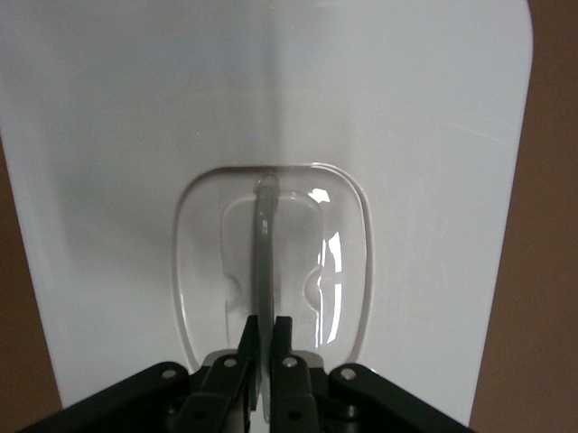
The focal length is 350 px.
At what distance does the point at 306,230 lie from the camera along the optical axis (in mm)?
209

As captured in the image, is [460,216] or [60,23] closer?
[60,23]

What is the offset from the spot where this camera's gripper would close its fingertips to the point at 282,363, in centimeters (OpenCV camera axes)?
(0.7, -1.4, -4.6)

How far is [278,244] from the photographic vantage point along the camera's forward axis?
208 mm

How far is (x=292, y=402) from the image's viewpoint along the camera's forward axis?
0.296 feet

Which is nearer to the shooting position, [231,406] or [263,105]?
[231,406]

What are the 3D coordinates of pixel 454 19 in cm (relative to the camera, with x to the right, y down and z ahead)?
(8.6, -10.6, 18.3)

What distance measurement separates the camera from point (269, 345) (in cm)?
15.0

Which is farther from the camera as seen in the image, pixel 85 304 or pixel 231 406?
pixel 85 304

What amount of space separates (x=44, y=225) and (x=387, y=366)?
24.0 cm

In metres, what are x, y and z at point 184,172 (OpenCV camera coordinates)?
(-0.063, -0.028, 0.207)

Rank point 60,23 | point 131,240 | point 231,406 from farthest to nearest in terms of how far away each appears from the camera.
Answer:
point 131,240, point 60,23, point 231,406

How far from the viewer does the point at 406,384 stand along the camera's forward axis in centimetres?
24.8

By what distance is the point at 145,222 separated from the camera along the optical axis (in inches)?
8.37

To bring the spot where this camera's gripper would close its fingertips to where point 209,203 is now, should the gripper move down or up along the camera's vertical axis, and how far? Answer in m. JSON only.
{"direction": "up", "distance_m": 0.072}

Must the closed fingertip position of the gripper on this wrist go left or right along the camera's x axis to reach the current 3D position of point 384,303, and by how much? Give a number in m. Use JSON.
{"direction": "right", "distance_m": 0.072}

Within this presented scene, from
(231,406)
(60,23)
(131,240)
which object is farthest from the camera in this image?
(131,240)

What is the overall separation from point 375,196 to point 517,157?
0.098 meters

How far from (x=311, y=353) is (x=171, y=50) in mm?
164

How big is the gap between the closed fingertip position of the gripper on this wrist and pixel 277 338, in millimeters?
30

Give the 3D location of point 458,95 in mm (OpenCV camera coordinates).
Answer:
(93, -70, 194)

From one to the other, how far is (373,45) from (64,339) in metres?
0.260

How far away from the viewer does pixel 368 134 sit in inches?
7.98

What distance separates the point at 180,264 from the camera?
8.55 inches

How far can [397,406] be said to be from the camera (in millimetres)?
95

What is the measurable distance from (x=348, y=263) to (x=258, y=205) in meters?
0.071

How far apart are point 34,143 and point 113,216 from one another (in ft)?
0.184
